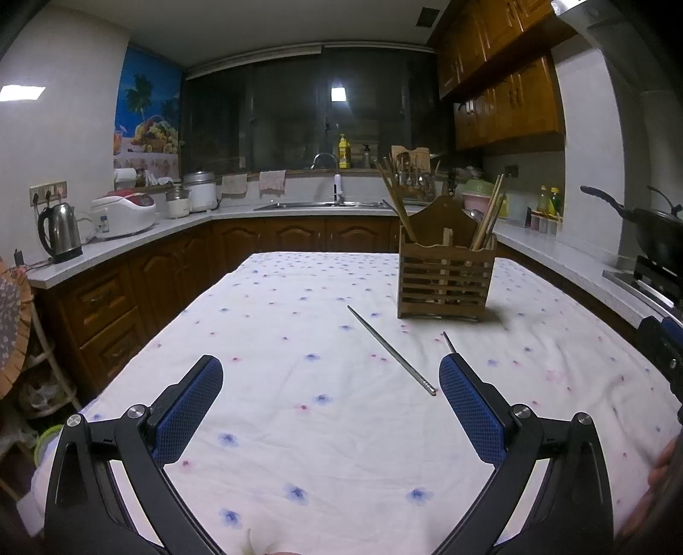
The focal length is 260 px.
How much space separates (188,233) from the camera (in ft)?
4.113

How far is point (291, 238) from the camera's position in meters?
1.470

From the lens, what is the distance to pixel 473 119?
4.355ft

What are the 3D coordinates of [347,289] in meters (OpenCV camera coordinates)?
(0.035, 0.016, 0.495)

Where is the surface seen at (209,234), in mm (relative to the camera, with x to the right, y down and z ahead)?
(-725, -282, 1468)

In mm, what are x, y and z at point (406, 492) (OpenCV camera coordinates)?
(56, 152, 138)

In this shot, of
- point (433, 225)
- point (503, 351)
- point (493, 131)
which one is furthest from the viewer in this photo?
point (493, 131)

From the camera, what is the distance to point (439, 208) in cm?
38.1

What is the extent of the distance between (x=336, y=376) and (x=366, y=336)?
0.090m

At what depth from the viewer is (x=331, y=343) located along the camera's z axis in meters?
0.330

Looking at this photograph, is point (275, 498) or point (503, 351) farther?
point (503, 351)

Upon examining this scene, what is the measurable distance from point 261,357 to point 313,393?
8.7 centimetres

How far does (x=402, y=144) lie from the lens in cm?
183.6

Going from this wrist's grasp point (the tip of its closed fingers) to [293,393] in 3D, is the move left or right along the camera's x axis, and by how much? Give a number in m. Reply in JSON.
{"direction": "left", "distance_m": 0.035}

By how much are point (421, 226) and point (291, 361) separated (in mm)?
279

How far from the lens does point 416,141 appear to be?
1.811 metres

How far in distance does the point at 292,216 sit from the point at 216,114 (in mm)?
1477

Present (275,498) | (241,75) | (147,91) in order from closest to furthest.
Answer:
(275,498) → (147,91) → (241,75)

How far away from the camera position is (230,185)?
1908 mm

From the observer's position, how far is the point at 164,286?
3.526 feet

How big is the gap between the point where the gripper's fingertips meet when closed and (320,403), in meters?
0.131

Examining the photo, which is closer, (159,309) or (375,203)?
(159,309)

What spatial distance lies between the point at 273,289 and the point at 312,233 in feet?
3.253

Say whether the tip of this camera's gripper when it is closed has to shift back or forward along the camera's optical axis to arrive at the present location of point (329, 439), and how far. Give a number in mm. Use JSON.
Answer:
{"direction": "forward", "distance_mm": 61}

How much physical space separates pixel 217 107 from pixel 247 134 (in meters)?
0.457

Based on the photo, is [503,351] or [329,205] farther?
[329,205]

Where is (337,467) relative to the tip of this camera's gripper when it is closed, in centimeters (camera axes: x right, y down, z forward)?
(0.6, 10.7, 3.4)
